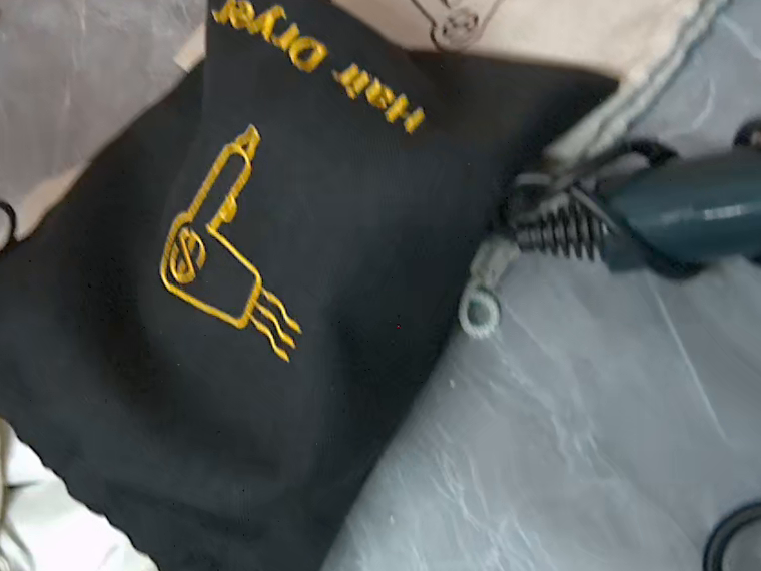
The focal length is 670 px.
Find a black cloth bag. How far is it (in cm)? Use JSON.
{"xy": [204, 335], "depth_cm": 23.4}
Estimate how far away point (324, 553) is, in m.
0.232
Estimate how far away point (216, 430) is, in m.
0.219
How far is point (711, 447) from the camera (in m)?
0.214
